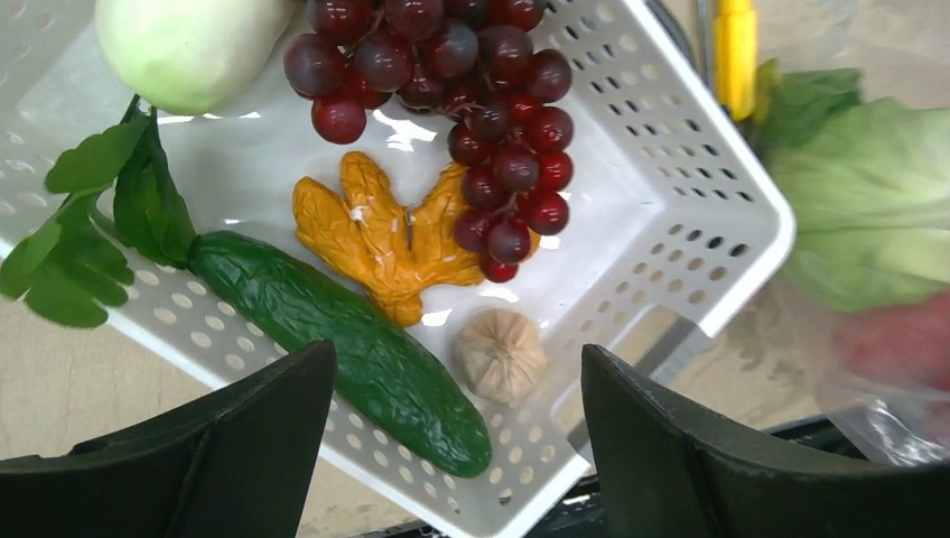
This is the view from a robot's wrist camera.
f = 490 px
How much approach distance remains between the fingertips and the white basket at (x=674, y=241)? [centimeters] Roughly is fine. Roughly 10cm.
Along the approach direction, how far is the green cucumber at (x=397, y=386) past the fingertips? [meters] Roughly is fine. About 0.03m, forward only.
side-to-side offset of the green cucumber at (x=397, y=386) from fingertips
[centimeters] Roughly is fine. 3cm left, more or less.
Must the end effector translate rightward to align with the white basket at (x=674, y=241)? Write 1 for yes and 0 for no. 1
